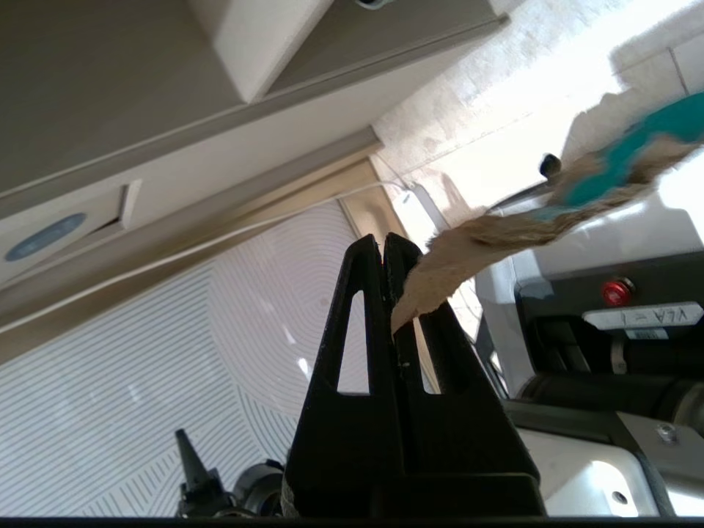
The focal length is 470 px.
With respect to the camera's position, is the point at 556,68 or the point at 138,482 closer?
the point at 556,68

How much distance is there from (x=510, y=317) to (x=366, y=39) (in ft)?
1.272

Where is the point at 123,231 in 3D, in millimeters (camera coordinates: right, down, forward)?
(-368, -53, 757)

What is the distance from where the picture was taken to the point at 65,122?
0.417 meters

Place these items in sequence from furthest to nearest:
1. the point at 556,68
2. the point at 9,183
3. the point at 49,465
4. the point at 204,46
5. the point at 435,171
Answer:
the point at 435,171
the point at 49,465
the point at 556,68
the point at 204,46
the point at 9,183

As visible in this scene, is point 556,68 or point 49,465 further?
point 49,465

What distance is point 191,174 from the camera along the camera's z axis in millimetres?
584

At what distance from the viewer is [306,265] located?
41.61 inches

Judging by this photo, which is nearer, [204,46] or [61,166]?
[61,166]

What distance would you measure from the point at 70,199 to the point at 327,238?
0.691 m

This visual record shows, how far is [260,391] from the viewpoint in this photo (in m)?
0.963

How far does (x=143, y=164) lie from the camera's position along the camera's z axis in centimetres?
44.4

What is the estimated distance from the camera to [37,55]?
1.353 feet

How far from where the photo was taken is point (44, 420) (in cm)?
78.4

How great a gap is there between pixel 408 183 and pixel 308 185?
0.220 m

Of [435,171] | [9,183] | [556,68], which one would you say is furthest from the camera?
[435,171]

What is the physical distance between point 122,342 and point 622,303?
78.7 cm

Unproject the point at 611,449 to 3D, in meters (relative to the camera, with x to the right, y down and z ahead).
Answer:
(0.174, 0.125, 0.318)

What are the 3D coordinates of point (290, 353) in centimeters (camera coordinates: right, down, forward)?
(-13.0, 19.0, 100.8)

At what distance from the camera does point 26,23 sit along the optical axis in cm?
41.1

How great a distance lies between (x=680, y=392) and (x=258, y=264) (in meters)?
0.780

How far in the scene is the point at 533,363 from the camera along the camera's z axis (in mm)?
626

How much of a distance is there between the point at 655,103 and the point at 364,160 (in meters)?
0.609
